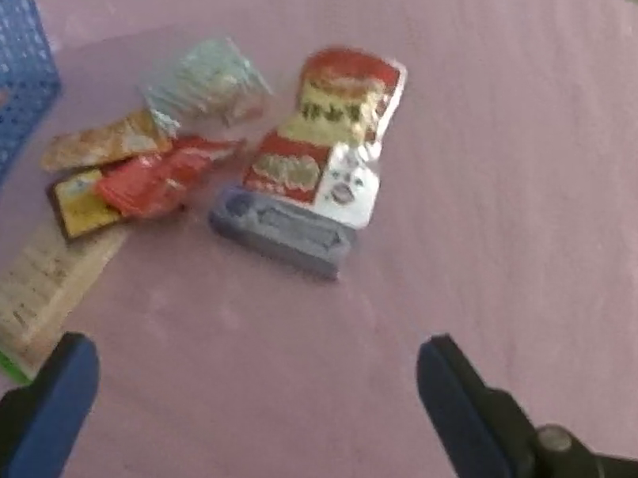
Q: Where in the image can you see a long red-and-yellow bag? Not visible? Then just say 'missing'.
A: (334, 115)
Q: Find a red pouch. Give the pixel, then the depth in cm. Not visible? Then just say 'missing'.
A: (168, 174), 29.5 cm
